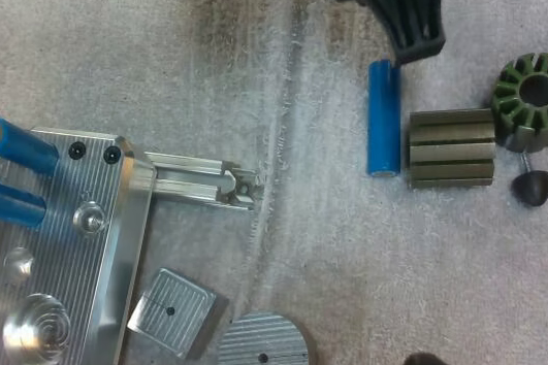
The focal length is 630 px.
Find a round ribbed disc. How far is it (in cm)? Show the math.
Location: (264, 358)
Opposite edges: (218, 359), (310, 359)
Size in pixels = 310 − 218 = 92 px
Real size ≈ 4.9 cm
Distance = focal length × real size / size in pixels = 630 × 4.9 / 92 = 33.6 cm
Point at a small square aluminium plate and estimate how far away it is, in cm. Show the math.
Location: (173, 311)
Opposite edges: (143, 294), (204, 329)
Size in pixels = √((204 − 143)² + (329 − 294)²) = 70 px
Real size ≈ 4.1 cm
Distance = focal length × real size / size in pixels = 630 × 4.1 / 70 = 36.9 cm
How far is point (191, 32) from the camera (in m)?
0.41
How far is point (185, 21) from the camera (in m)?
0.41
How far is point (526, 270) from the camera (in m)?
0.33
